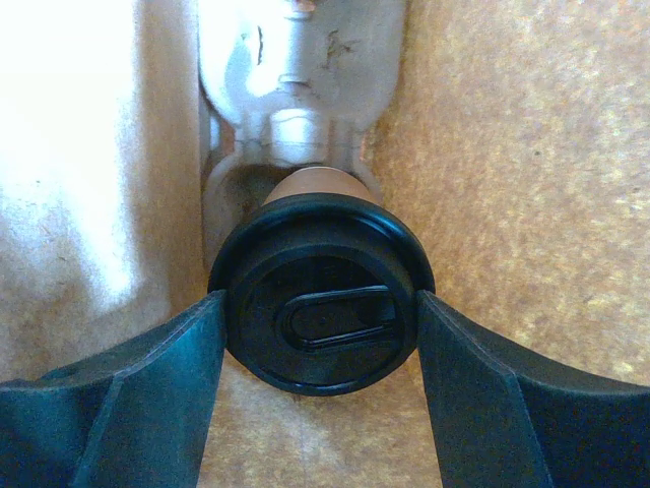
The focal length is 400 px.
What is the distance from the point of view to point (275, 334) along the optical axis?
4.29 inches

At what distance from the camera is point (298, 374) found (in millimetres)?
111

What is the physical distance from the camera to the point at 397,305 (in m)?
0.11

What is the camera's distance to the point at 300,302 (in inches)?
4.23

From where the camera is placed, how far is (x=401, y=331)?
0.370 feet

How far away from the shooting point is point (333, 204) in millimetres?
117

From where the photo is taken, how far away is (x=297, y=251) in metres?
0.10
